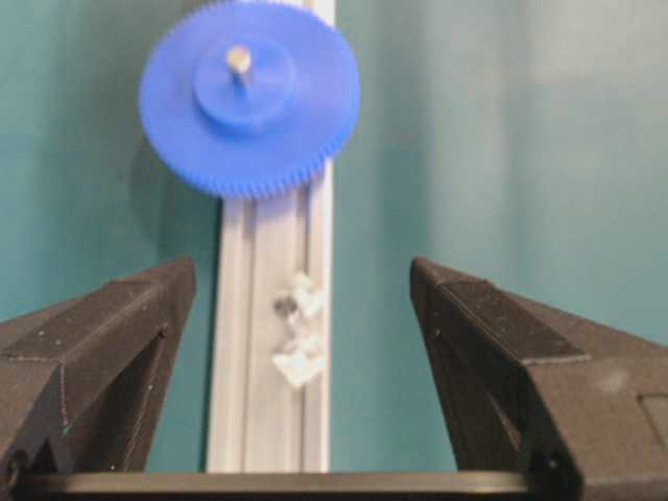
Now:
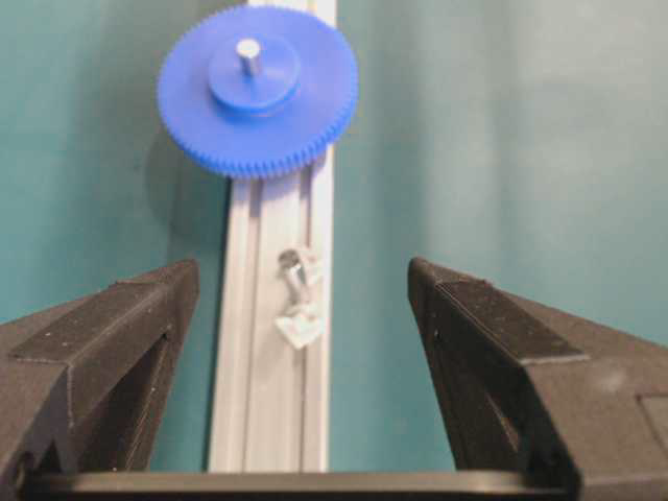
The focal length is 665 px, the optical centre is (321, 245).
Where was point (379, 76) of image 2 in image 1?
[382, 72]
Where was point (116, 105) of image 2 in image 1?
[96, 105]
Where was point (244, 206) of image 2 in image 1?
[237, 228]
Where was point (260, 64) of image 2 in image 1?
[252, 73]
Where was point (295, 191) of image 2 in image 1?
[292, 211]
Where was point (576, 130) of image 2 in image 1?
[596, 137]
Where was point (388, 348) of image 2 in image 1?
[393, 384]
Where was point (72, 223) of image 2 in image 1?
[52, 241]
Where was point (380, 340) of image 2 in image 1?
[384, 375]
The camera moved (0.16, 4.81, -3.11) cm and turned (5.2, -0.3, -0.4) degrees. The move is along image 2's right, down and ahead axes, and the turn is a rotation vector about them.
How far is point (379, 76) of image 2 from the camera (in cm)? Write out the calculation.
Same point in image 1: (382, 72)
Lens distortion: small
Without the rotation = (382, 72) rotated by (-5.2, 0.3, 0.4) degrees = (385, 135)
Shift in y = 135 - 76 = 59 px
Pixels from centre = 135 - 245 = -110 px
Depth = (focal length * move down - pixels from centre * move ahead) / shift = (665 * 4.81 - (-110) * (-3.11)) / 59 = (3198.65 - 342.1) / 59 = 2856.55 / 59 = 48.4 cm
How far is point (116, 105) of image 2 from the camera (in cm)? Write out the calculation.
Same point in image 1: (96, 105)
Lens distortion: small
Without the rotation = (96, 105) rotated by (-5.2, 0.3, 0.4) degrees = (104, 166)
Shift in y = 166 - 105 = 61 px
Pixels from centre = 166 - 245 = -79 px
Depth = (focal length * move down - pixels from centre * move ahead) / shift = (665 * 4.81 - (-79) * (-3.11)) / 61 = (3198.65 - 245.69) / 61 = 2952.96 / 61 = 48.4 cm
